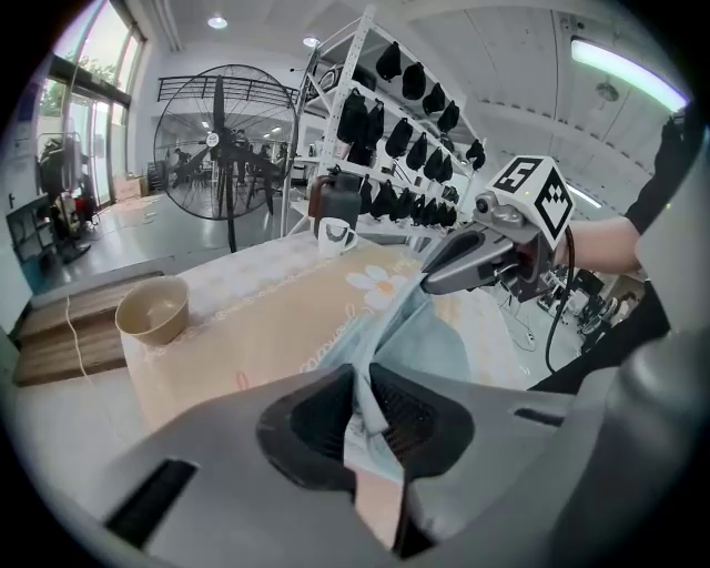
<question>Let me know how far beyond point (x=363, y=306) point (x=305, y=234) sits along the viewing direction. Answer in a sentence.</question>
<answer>Point (x=305, y=234) is farther by 22.5 cm.</answer>
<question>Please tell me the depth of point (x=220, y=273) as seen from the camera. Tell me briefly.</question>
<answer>About 29.2 cm from the camera.</answer>
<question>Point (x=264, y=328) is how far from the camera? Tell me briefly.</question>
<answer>Maybe 22.5 cm.</answer>
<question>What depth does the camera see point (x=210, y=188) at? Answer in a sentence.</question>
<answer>It's about 63.4 cm away.</answer>
